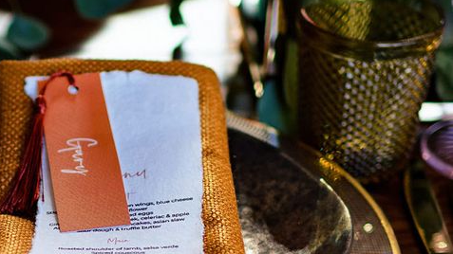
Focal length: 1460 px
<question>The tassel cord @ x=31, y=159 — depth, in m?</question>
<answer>0.768 m</answer>
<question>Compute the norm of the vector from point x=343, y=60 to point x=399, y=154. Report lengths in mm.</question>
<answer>72 mm</answer>
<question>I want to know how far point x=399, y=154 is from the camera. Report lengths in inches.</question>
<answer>33.9 in</answer>
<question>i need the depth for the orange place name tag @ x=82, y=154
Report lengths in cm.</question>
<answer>77.4 cm</answer>
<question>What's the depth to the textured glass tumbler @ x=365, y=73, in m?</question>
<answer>0.826 m</answer>
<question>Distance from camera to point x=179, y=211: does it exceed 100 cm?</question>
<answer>no</answer>
